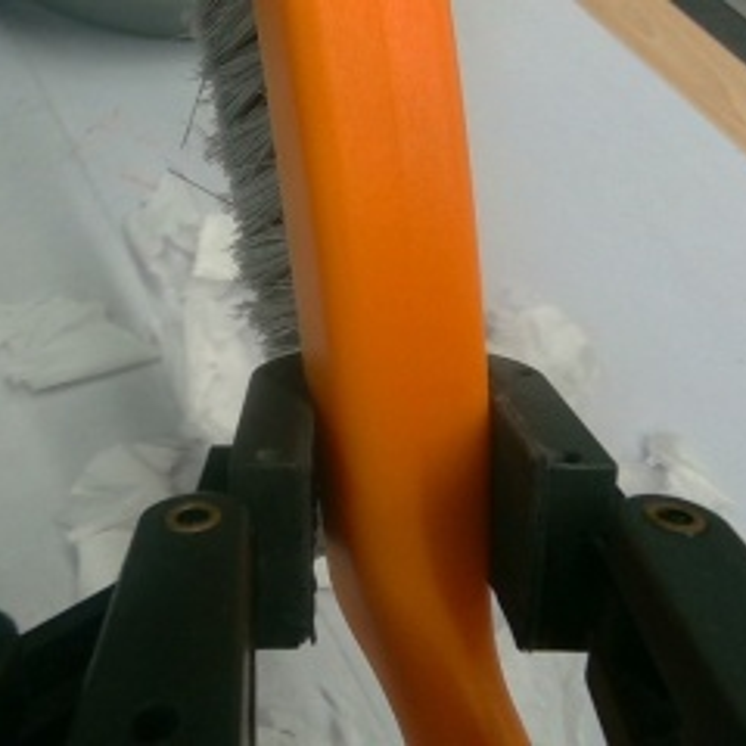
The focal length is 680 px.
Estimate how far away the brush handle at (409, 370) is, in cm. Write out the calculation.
True size: about 2.3 cm
Opposite edges: (311, 384), (487, 359)
Size in the image = sqrt((487 - 311)^2 + (384 - 359)^2) = 178 px
Distance = focal length * true size / size in the image = 680 * 2.3 / 178 = 8.8 cm
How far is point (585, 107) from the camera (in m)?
0.34
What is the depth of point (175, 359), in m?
0.23
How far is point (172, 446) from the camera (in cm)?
22.1
